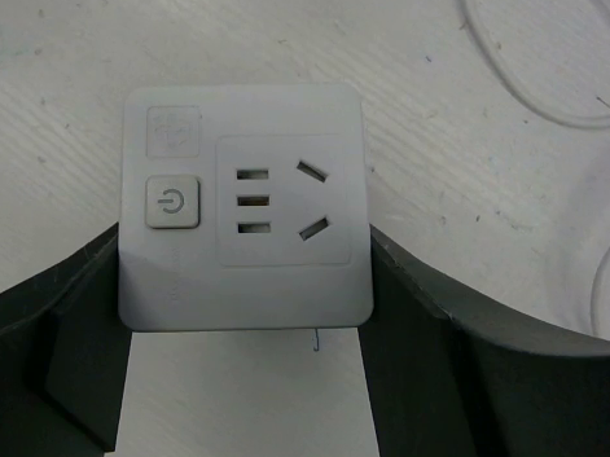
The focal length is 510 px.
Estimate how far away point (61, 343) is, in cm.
8.4
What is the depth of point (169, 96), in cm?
12.0
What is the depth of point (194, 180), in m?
0.12
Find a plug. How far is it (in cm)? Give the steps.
Location: (245, 229)
Endpoints: (120, 209), (366, 206)
Size in the image = √((366 − 120)² + (209 − 206)²) = 246 px
Real size ≈ 5.6 cm
Depth = focal length × real size / size in the image = 510 × 5.6 / 246 = 11.6 cm
